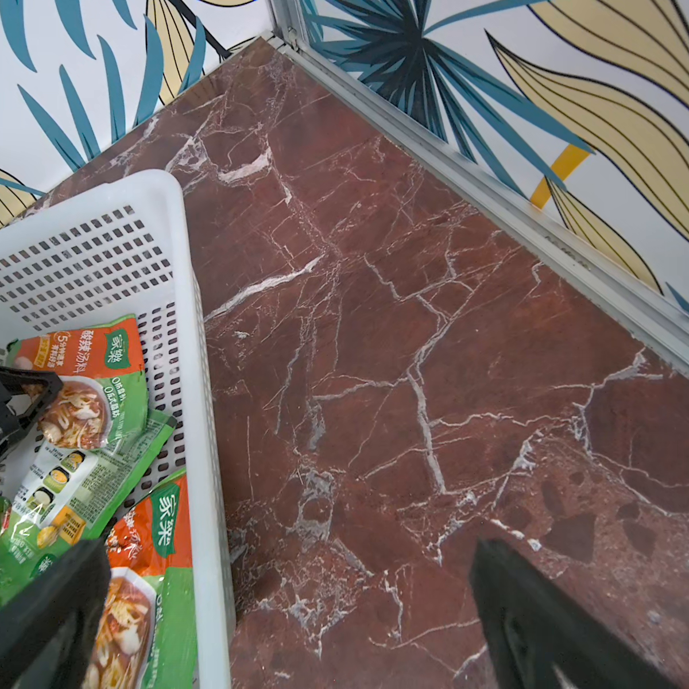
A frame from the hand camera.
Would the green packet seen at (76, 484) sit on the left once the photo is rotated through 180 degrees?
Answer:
no
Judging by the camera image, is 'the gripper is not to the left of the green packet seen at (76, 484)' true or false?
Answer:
true
